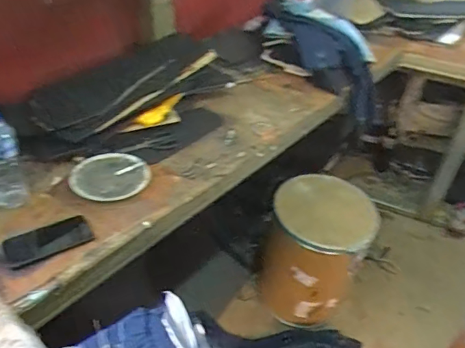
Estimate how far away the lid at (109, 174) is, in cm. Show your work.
Endpoints: (67, 177), (151, 177)
Actual span ~ 19.5 cm
Span in the image = 151 - 67 = 84 px
Focal length ~ 450 px
Depth = focal length * actual span / span in the image = 450 * 19.5 / 84 = 104.5 cm
